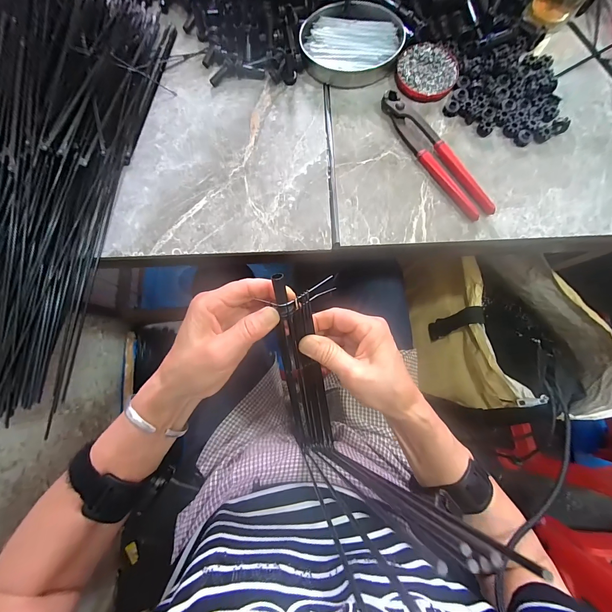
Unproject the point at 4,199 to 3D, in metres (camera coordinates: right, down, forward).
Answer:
(-0.331, -0.117, 0.319)

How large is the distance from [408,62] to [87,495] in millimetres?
593

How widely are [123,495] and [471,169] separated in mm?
514

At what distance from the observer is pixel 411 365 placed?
1.577 feet

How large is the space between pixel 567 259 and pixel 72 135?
73.2cm

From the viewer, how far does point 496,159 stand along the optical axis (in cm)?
37.4

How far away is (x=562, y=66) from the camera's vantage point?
1.303ft

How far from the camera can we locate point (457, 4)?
0.389 metres

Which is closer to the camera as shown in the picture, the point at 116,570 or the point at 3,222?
the point at 3,222

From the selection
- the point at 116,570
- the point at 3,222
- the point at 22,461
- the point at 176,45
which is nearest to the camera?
the point at 3,222

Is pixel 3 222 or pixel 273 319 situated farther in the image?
pixel 3 222

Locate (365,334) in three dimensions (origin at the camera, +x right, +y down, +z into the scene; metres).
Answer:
(0.053, 0.025, 0.259)

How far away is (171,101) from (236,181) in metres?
0.149

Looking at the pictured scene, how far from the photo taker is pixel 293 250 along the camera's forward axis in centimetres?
35.8

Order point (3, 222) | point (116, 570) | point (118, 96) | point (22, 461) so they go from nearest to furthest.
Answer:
point (3, 222), point (118, 96), point (22, 461), point (116, 570)

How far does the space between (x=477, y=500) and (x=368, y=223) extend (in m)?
0.306

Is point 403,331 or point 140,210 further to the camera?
point 403,331

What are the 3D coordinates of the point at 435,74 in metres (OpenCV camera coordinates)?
(0.173, -0.308, 0.388)

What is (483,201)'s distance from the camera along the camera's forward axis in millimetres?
353

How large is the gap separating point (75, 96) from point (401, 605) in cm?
58.1

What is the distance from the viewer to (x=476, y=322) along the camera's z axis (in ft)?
1.690

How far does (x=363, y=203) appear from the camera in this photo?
367 millimetres

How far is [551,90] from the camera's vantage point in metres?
0.379
